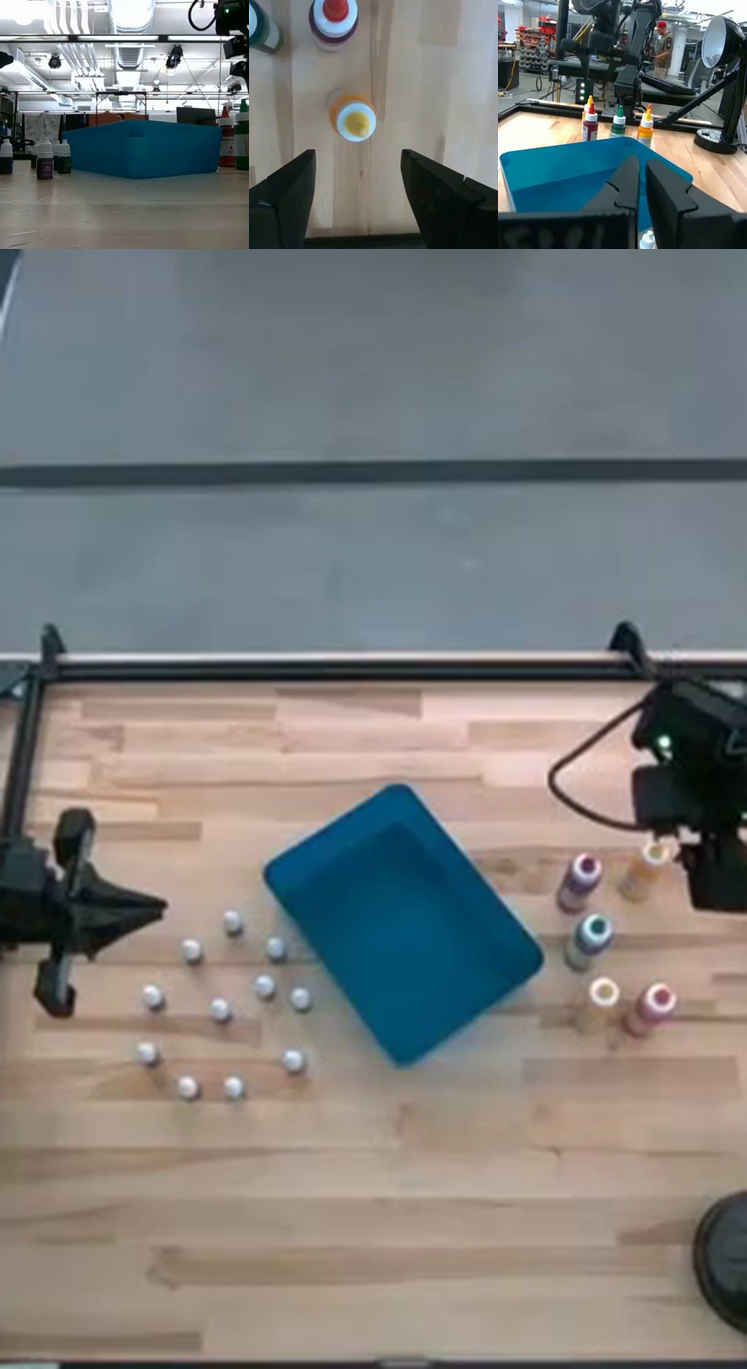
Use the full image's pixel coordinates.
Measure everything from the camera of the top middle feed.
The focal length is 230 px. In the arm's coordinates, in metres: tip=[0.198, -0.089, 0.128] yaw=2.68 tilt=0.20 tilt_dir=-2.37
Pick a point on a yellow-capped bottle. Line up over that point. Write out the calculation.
Yellow-capped bottle: at (355, 119)
Where the gripper would land: (353, 141)
Error right in the picture ≈ 0.000 m
Error up in the picture ≈ 0.015 m
Picture right, in the arm's axes = (cos(yaw), sin(yaw)) = (cos(2.68), sin(2.68)) = (-0.895, 0.445)
Picture up, in the arm's axes = (-sin(yaw), cos(yaw)) = (-0.445, -0.895)
Move = error right × picture right + error up × picture up = 0.000 × (-0.895, 0.445) + 0.015 × (-0.445, -0.895) = (-0.007, -0.013) m
Target = tip + move = (0.198, -0.089) + (-0.007, -0.013) = (0.191, -0.102) m
Distance to move = √((-0.007)² + (-0.013)²) = 0.015 m
Already lined up (within 0.02 m)? 0.015 < 0.02, so yes
